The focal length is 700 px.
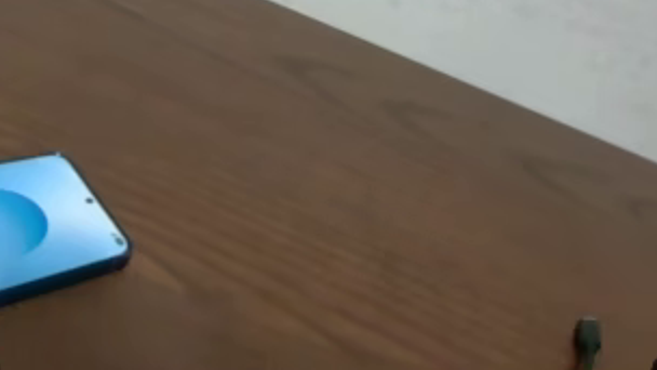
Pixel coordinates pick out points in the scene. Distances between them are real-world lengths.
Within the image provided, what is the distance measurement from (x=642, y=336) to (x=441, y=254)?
0.132m

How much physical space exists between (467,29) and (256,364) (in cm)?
38.3

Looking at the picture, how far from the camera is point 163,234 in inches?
13.55

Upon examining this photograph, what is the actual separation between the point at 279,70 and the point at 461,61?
180 mm

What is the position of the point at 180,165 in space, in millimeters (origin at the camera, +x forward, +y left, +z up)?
(388, 82, 11)

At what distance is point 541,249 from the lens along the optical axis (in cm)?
46.0

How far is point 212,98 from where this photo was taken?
453mm

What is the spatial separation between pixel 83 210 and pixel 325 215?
137mm

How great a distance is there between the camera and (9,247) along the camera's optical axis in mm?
293

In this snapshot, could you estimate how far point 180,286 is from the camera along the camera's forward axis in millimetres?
323

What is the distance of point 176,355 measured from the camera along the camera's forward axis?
0.965ft

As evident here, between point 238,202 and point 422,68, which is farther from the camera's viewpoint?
point 422,68

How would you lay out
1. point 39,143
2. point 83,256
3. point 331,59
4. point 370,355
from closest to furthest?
point 83,256 → point 370,355 → point 39,143 → point 331,59

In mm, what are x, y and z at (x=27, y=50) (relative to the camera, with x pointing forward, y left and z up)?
(416, 182, 81)

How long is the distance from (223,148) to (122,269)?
0.390ft

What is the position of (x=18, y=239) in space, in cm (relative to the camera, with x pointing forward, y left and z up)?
(29.9, 13.2, -2.3)

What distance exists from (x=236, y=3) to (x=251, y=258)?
29.3 centimetres

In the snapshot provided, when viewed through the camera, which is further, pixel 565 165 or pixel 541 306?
pixel 565 165

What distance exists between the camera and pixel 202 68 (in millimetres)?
476

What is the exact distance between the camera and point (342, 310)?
0.351 meters

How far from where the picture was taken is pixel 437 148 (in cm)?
51.1

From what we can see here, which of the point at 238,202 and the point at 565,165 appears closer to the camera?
the point at 238,202

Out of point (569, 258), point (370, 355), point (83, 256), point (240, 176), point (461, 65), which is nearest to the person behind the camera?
point (83, 256)
